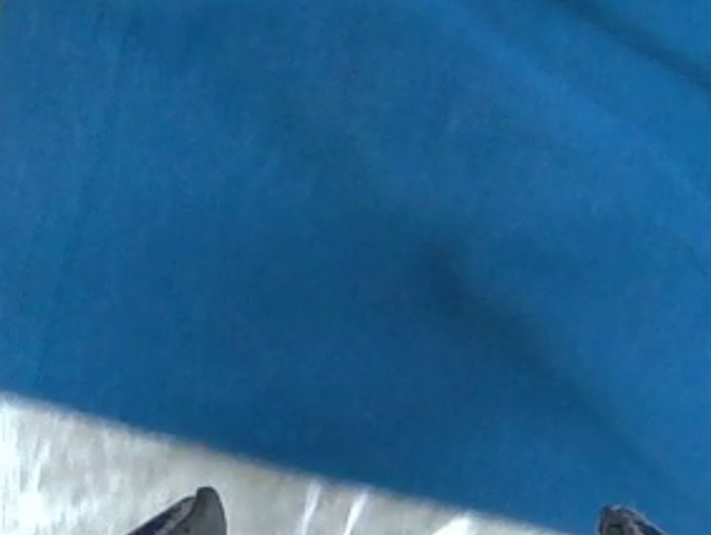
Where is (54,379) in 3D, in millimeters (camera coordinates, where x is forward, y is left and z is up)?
(221, 66, -25)

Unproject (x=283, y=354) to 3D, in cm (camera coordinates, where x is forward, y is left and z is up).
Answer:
(23.5, 1.7, -2.1)

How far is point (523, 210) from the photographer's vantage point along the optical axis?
24.9 centimetres

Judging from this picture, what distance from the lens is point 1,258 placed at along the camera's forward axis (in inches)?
8.54

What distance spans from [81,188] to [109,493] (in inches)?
2.72

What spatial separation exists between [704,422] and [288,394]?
117mm

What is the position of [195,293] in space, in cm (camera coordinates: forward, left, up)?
(22.8, 3.6, -0.7)

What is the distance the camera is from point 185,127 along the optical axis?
0.747ft

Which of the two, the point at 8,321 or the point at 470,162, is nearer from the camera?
the point at 8,321

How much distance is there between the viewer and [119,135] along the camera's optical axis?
0.223 meters

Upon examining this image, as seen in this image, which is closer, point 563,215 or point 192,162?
point 192,162

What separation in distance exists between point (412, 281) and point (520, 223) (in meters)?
0.032

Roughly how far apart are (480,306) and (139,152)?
88mm

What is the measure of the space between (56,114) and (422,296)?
9.1 centimetres

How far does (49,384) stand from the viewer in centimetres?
22.1

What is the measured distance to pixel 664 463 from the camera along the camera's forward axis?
0.262 m

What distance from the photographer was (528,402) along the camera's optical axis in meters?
0.252

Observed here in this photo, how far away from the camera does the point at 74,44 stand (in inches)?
8.70

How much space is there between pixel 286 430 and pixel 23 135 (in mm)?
86

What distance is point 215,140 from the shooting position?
0.229 meters

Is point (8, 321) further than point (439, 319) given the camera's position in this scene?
No
